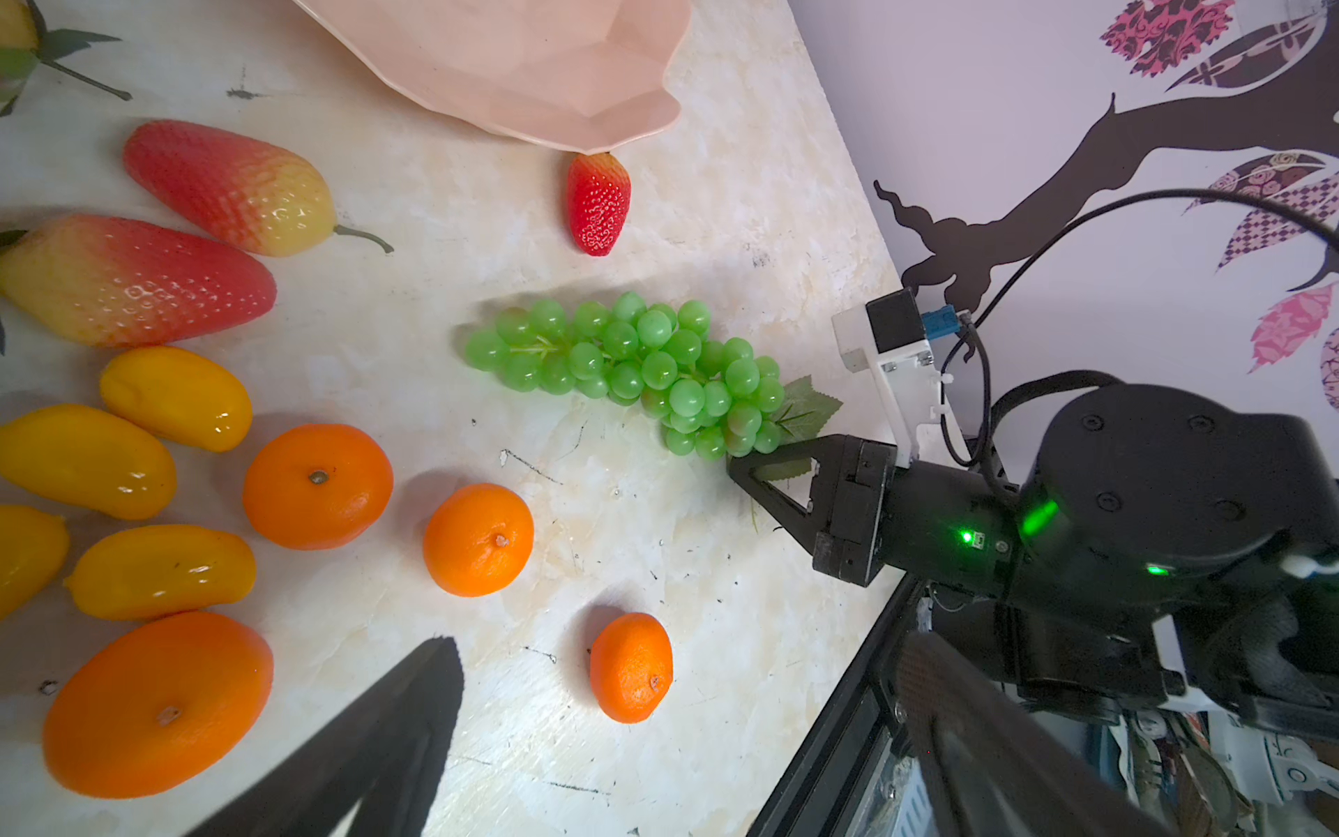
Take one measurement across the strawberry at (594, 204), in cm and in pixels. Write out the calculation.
True span ≈ 3.8 cm
Edge pixels: (565, 204), (630, 204)
Apparent span = 630 - 565 = 65 px
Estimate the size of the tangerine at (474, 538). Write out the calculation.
True span ≈ 4.0 cm
Edge pixels: (438, 509), (519, 573)
Apparent span = sqrt((519 - 438)^2 + (573 - 509)^2) = 103 px
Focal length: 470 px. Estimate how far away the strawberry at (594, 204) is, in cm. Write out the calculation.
Distance = focal length * true span / apparent span = 470 * 3.8 / 65 = 27.5 cm
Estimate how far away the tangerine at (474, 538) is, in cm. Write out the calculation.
Distance = focal length * true span / apparent span = 470 * 4.0 / 103 = 18.3 cm
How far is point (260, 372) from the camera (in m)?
0.18
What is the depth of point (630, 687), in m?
0.21
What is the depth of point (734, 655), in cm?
28.4
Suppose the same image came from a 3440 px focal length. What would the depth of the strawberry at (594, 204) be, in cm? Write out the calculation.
Distance = focal length * true span / apparent span = 3440 * 3.8 / 65 = 201.1 cm
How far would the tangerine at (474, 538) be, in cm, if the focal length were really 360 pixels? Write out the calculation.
Distance = focal length * true span / apparent span = 360 * 4.0 / 103 = 14.0 cm
